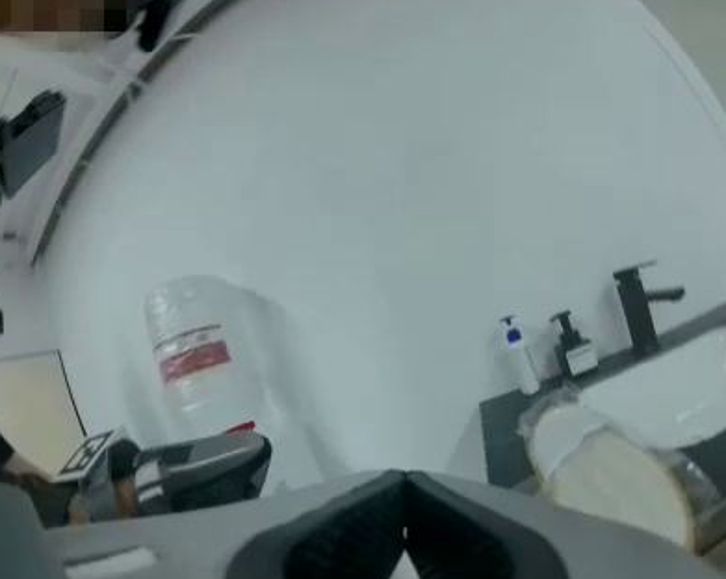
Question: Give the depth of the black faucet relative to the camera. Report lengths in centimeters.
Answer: 40.8 cm

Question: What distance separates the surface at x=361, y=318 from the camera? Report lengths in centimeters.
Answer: 70.1 cm

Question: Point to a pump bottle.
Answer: x=515, y=355

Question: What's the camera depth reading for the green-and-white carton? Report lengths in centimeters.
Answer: can't see any green-and-white carton

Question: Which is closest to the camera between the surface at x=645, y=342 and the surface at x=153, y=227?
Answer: the surface at x=645, y=342

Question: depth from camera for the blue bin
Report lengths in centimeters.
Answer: not in this picture

